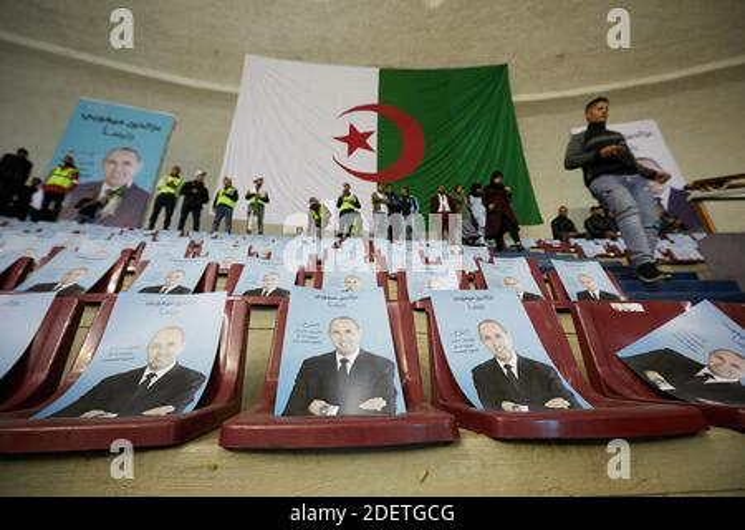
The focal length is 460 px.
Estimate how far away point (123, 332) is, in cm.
279.4
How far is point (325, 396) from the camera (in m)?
2.665
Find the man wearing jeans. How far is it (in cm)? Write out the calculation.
Pixel: (620, 186)
Endpoints: (585, 106), (661, 279)
Size in pixels = √((661 − 585)² + (279 − 106)²) = 189 px
Actual size ≈ 190.1 cm
Distance from the camera = focal length × actual size / size in pixels = 460 × 190.1 / 189 = 462.7 cm
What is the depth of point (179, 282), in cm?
353.9
